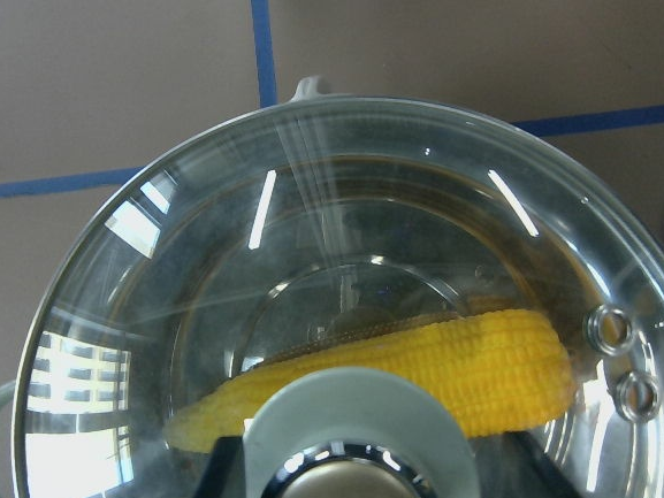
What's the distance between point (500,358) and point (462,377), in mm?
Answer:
about 17 millimetres
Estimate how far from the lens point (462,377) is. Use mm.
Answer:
about 215 millimetres
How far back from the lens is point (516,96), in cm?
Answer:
about 30.3 centimetres
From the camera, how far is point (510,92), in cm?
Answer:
about 30.3 centimetres
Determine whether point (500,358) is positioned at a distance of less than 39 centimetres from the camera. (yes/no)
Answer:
yes
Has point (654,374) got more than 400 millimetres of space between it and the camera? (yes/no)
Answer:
no
